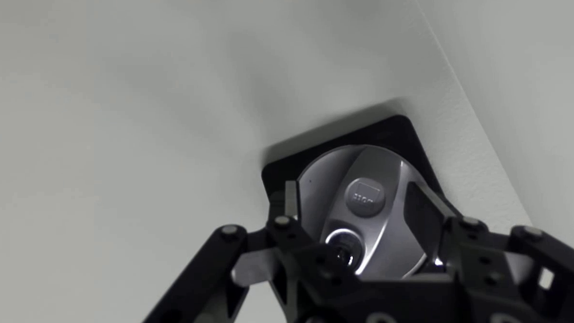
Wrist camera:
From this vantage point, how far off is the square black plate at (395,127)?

17.9 cm

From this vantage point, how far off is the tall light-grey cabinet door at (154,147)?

21.3 cm

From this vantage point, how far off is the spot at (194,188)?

20.4 cm

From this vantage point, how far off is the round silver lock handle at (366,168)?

17.1 cm

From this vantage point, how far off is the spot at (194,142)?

20.8 cm

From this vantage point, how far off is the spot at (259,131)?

20.1 cm

